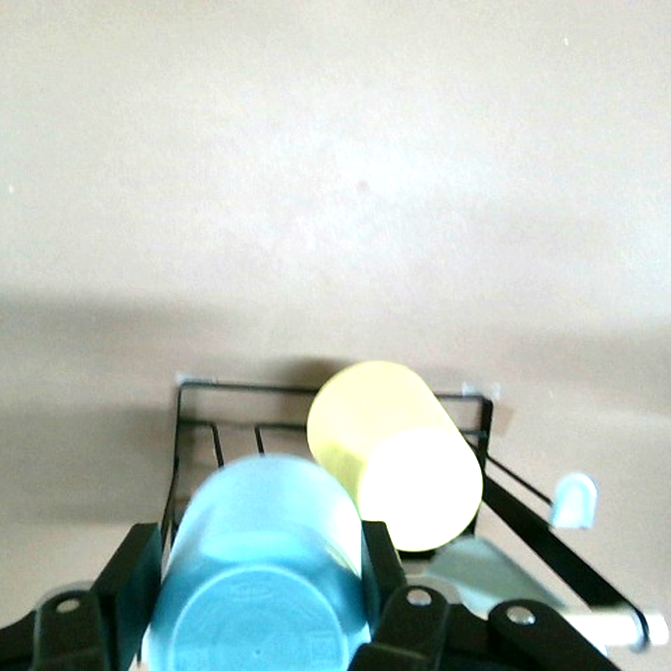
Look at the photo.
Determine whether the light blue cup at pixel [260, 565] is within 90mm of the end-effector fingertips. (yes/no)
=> Yes.
